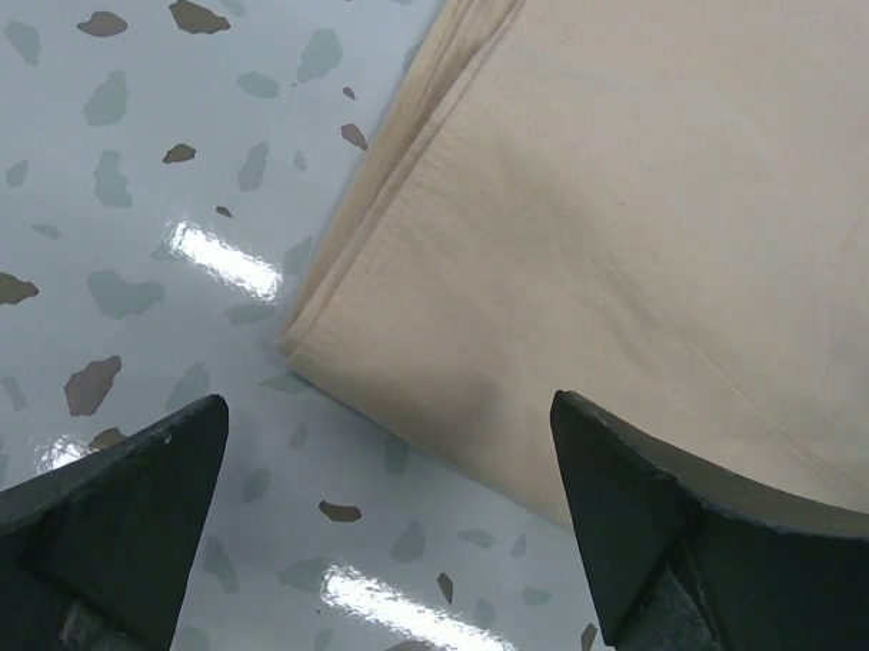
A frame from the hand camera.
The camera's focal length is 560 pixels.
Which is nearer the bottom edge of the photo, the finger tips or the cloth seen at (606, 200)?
the finger tips

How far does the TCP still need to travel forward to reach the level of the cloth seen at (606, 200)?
3 inches

